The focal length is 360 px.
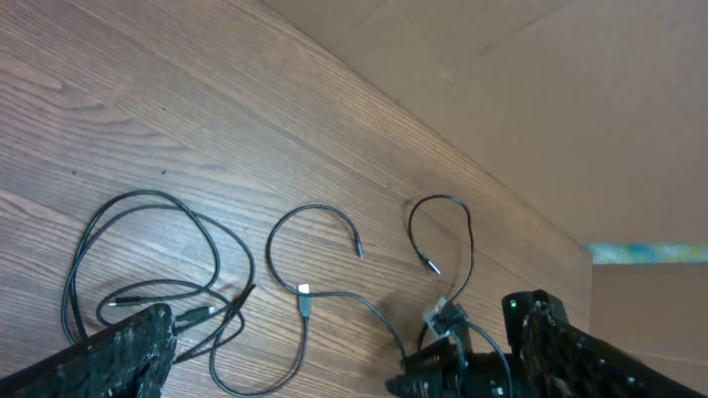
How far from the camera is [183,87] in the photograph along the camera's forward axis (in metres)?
0.444

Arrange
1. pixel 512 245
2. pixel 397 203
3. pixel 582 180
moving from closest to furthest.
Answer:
pixel 397 203 → pixel 582 180 → pixel 512 245

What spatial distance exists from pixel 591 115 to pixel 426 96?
9.95 inches

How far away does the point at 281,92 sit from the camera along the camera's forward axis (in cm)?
51.9

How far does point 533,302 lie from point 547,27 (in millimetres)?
342

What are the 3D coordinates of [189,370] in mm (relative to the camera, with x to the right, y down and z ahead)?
(-186, 193, 401)

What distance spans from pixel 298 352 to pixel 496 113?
18.99 inches

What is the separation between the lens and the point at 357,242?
1.811ft

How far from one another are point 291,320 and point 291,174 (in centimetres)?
19.8

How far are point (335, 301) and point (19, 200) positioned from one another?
1.221 ft

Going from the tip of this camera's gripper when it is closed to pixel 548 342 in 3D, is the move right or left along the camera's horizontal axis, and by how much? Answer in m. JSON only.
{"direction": "right", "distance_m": 0.047}

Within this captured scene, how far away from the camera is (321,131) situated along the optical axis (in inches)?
21.53

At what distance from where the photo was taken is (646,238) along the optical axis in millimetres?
815

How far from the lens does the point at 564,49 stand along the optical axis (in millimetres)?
460

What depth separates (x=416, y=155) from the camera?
2.142 ft

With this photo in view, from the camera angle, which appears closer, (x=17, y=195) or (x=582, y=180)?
(x=17, y=195)

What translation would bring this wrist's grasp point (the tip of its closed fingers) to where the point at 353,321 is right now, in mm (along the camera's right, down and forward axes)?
(-2, 145, 433)

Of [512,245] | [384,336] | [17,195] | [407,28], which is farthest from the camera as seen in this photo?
[512,245]

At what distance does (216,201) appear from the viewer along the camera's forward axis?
1.461ft

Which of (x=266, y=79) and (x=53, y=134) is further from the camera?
(x=266, y=79)

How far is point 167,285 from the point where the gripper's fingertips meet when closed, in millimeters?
376

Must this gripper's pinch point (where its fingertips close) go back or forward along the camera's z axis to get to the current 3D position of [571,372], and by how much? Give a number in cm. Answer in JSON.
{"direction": "back", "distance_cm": 1.8}

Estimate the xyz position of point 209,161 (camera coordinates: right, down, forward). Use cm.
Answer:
(-18.2, -4.7, 44.8)

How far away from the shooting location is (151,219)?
40.2 centimetres

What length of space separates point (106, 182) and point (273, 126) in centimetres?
21.2

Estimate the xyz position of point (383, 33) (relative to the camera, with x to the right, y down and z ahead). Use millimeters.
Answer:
(41, -242, 522)

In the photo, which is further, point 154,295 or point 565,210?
point 565,210
